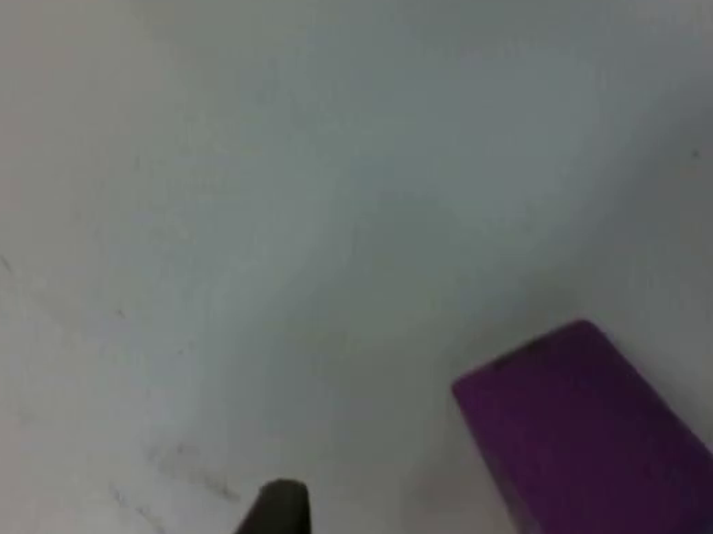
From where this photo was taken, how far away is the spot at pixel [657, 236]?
Approximately 16.1 centimetres

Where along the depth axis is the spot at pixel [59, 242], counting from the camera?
Approximately 15.2 centimetres

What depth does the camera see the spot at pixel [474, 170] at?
Approximately 16.0 centimetres

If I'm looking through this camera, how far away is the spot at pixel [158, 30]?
Approximately 15.9 centimetres

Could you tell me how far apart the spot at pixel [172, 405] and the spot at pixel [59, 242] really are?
Approximately 3.6 centimetres

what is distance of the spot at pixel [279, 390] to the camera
Approximately 15.2 centimetres

